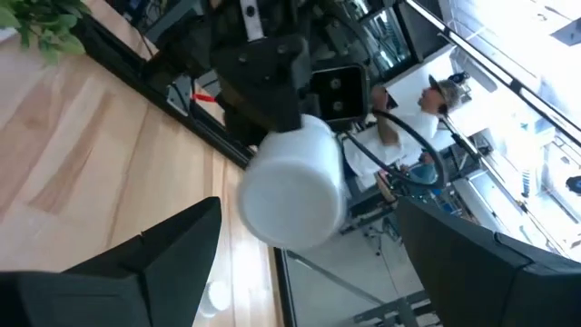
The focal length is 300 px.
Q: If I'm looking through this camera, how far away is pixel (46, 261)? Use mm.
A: 283 mm
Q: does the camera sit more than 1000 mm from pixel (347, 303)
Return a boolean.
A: true
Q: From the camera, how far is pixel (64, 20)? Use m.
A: 0.309 m
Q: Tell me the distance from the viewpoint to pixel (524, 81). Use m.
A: 2.632 m
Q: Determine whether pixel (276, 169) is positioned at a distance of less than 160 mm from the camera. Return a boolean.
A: true
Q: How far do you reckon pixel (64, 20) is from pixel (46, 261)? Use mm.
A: 247 mm
